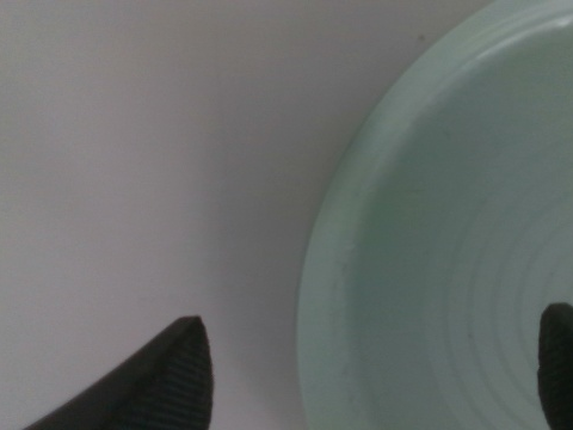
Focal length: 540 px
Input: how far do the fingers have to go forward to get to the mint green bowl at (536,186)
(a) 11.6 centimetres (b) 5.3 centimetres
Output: (b) 5.3 centimetres
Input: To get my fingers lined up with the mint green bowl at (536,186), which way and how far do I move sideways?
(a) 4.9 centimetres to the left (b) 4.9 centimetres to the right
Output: (b) 4.9 centimetres to the right
